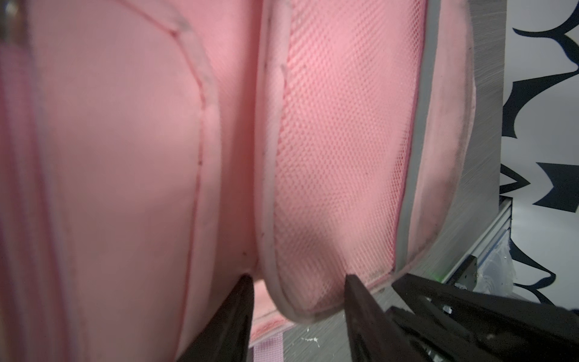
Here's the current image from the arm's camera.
How far are the fingers' ends from the bag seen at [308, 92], in millimetres?
Answer:
81 mm.
How far are the fingers' ends from the pink strap, in millimetres?
Answer:
138 mm.
How far are the fingers' ends from the grey strip, in millimetres?
Answer:
133 mm.
